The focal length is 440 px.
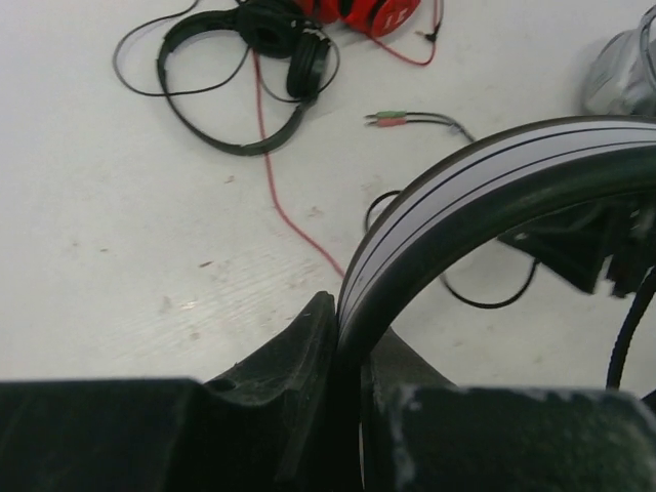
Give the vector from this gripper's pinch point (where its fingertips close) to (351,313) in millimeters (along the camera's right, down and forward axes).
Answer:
(-2, -4, -54)

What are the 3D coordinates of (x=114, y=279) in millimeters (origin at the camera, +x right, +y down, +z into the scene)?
(-207, 33, 448)

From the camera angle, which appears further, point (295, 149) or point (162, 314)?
point (295, 149)

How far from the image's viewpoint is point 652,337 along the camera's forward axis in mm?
494

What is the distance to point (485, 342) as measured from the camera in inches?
18.65

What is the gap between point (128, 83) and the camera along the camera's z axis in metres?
0.487

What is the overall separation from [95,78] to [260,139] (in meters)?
0.181

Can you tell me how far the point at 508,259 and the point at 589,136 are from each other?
43.7 centimetres

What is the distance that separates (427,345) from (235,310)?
205mm

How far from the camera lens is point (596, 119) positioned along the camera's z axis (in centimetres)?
9.4

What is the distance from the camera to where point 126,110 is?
18.95 inches

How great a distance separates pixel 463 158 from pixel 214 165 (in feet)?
1.354

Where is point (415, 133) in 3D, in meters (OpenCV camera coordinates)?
(0.103, -0.131, 0.512)

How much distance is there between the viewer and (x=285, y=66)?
1.669 ft

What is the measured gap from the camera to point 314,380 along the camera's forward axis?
79mm

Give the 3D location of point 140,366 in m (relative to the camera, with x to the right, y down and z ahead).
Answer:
(-0.178, 0.115, 0.436)

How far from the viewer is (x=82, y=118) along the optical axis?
0.475 meters

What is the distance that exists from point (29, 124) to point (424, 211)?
1.654 feet

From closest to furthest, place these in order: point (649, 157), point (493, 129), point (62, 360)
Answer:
point (649, 157), point (62, 360), point (493, 129)

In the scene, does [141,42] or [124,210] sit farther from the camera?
[141,42]

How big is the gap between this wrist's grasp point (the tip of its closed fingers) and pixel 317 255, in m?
0.325

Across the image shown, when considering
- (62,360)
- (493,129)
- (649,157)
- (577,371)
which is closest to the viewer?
(649,157)

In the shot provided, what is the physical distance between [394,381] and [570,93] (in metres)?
0.599

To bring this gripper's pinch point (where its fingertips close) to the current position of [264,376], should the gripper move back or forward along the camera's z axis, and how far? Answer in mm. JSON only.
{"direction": "back", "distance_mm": 70}

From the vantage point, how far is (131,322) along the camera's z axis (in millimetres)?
443

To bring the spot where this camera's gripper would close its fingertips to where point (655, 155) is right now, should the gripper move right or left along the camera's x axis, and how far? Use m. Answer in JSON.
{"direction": "right", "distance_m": 0.050}

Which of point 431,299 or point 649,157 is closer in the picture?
point 649,157
